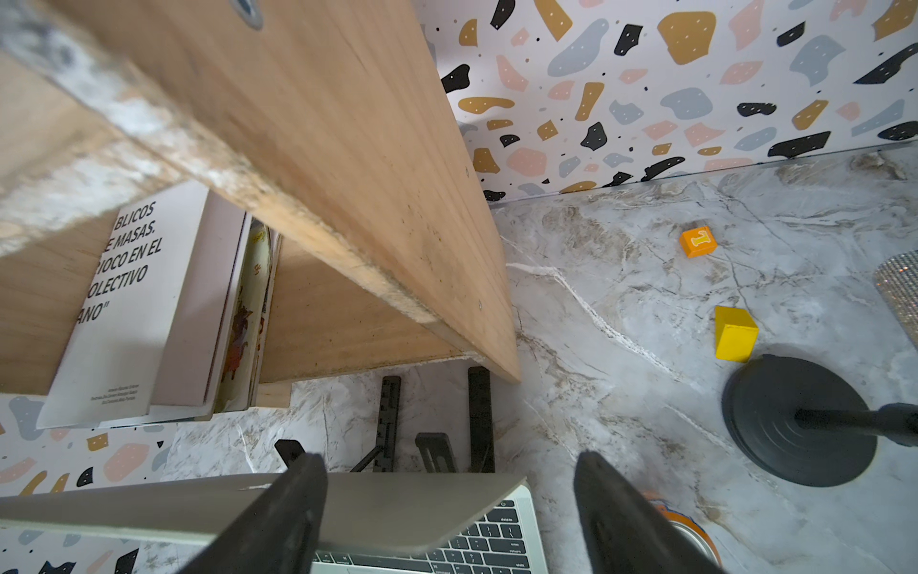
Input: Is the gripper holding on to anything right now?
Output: It seems to have a thin, pale, flat item at its left finger, though it's hard to tell whether it is gripped.
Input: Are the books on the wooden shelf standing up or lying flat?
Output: They are standing upright, side by side.
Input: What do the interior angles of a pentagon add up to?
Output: The interior angles of a simple pentagon add up to 540 degrees.
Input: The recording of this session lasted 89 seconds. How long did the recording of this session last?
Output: 89 seconds
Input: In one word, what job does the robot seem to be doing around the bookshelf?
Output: Shelving
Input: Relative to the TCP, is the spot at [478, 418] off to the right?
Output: Yes.
